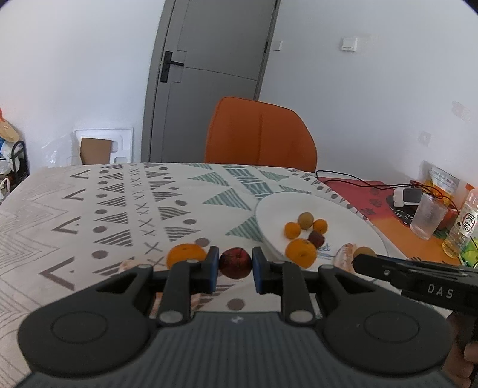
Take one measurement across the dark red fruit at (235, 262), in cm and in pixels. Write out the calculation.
True size ≈ 2.0 cm
Endpoints: (235, 247), (235, 279)
Size in pixels = 279 − 247 = 32 px
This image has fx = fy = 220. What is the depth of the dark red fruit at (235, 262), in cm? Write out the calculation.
Distance from the camera = focal length × true size ÷ size in pixels = 220 × 2.0 ÷ 32 = 13.8 cm
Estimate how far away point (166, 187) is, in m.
0.36
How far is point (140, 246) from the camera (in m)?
0.23
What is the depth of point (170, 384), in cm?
3.4
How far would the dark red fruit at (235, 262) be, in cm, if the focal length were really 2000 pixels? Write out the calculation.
Distance from the camera = focal length × true size ÷ size in pixels = 2000 × 2.0 ÷ 32 = 125.0 cm
